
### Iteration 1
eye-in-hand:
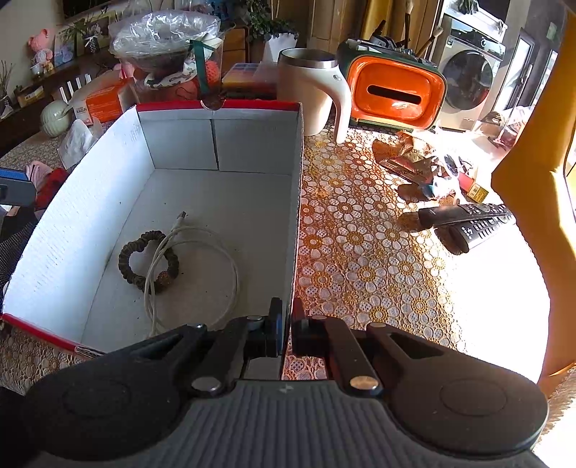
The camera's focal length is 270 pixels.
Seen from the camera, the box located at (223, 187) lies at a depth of 12 in.

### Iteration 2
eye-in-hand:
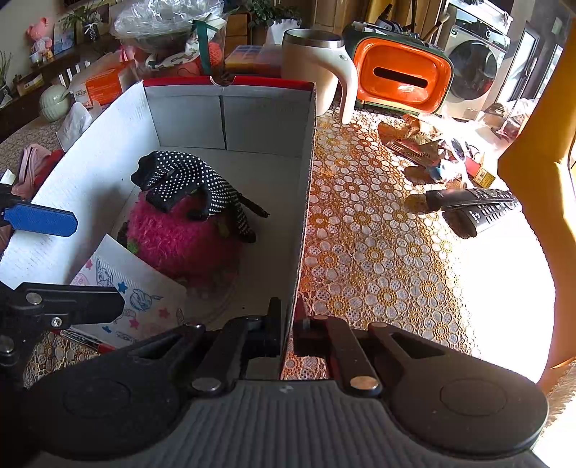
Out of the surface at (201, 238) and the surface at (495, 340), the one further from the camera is the surface at (495, 340).
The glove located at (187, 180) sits 7 in from the camera.
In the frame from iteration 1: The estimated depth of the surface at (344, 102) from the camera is 13 in.

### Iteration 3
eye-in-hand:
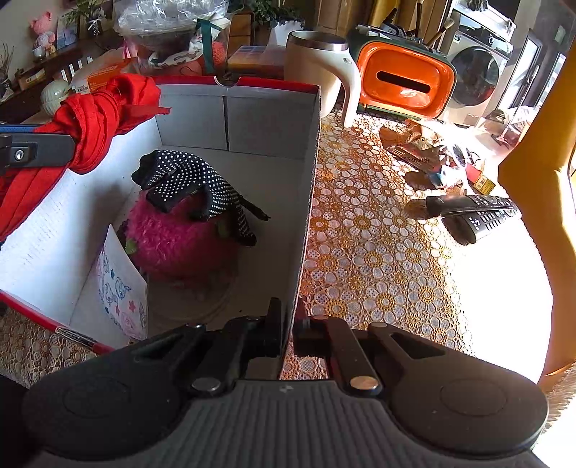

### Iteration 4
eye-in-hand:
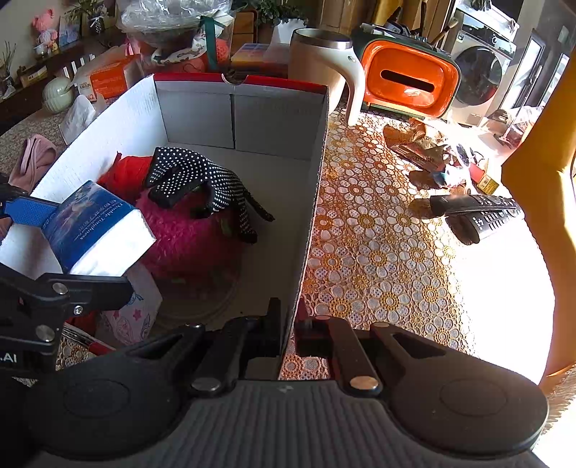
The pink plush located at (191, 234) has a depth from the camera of 6 in.
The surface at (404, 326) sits 8 in from the camera.
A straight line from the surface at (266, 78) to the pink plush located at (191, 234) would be 7 in long.
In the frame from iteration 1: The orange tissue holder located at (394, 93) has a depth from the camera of 15 in.

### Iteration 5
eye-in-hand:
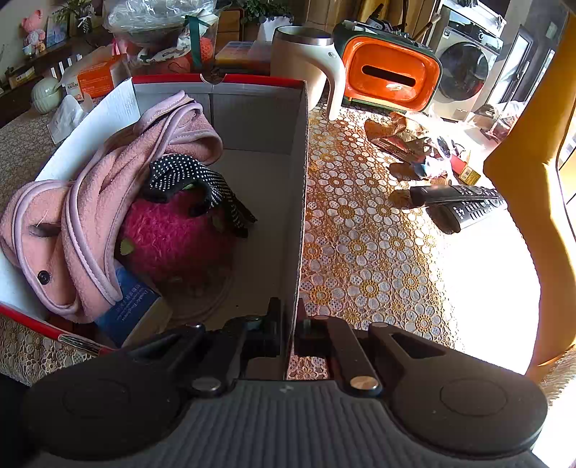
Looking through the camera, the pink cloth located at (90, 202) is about 5 in away.
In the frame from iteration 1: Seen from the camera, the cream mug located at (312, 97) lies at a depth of 13 in.
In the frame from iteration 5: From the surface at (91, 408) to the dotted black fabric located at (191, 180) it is 6 in.
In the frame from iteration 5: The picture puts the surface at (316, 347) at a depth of 4 in.
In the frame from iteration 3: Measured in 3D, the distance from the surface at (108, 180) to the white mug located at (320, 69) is 11 in.
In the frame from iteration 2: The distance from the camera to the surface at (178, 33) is 13 in.
